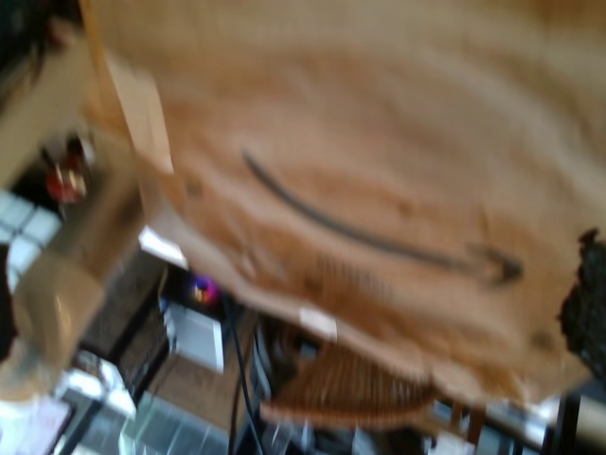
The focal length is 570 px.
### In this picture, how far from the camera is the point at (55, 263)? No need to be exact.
Somewhere near 70cm.

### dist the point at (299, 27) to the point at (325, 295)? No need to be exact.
It's about 37cm.

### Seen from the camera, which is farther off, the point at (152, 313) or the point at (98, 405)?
I'd go with the point at (98, 405).

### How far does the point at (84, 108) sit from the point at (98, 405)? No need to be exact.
I'd say 240cm.

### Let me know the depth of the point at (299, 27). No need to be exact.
Approximately 37cm.

